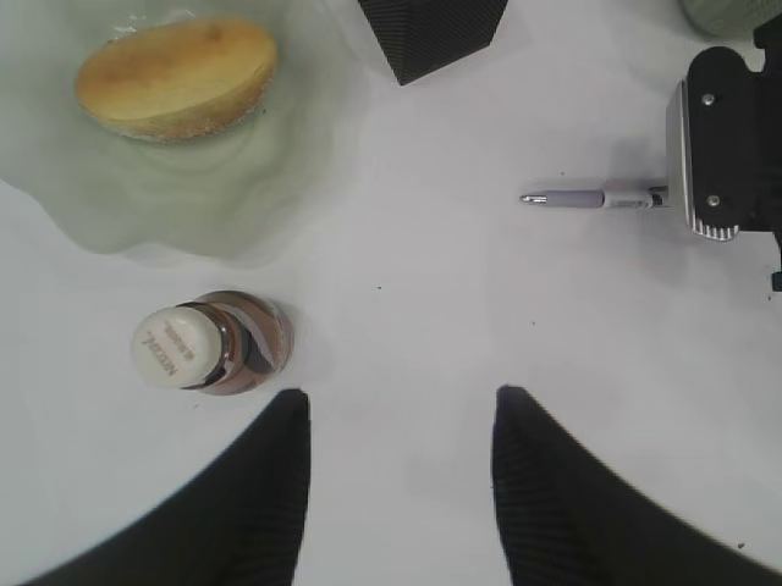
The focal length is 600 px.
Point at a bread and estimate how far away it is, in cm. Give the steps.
Pixel: (177, 76)
Edges: (78, 98), (275, 65)
Apparent size = √((275 − 78)² + (98 − 65)²) = 200 px
True size ≈ 11.3 cm
Distance = focal length × true size ÷ apparent size = 600 × 11.3 ÷ 200 = 33.9 cm
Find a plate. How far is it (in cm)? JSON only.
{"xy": [185, 183], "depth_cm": 40.1}
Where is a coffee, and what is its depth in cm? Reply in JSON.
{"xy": [209, 346], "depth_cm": 24.5}
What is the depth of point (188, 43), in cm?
34.8
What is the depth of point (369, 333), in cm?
40.1
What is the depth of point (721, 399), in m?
0.407
